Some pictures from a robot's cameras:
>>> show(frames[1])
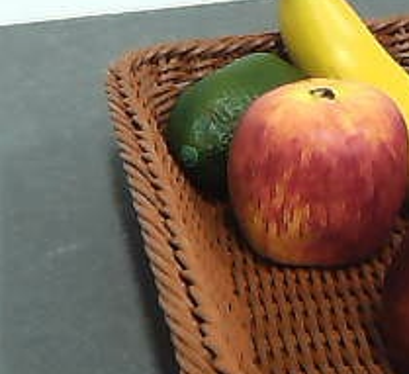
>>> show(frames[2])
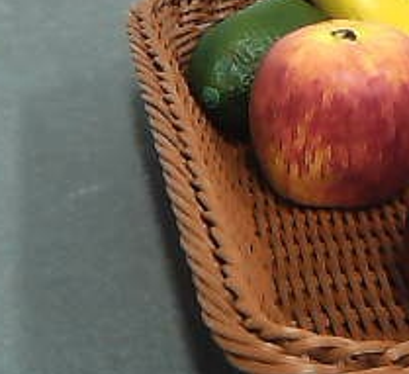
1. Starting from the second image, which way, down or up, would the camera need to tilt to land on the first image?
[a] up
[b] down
[a]
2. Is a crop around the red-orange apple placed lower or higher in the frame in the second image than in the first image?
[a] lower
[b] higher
[b]
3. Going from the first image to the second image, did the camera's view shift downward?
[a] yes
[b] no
[a]
